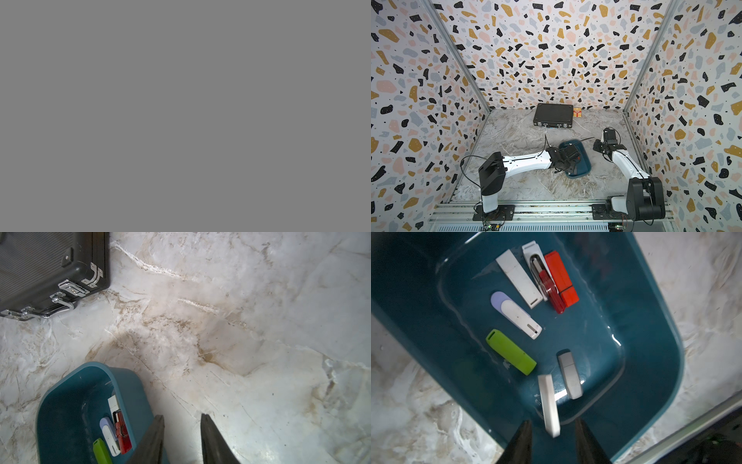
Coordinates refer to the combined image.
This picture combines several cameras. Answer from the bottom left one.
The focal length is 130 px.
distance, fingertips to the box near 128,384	10.7 cm
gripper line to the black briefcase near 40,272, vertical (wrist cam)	9.6 cm up
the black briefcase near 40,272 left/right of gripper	left
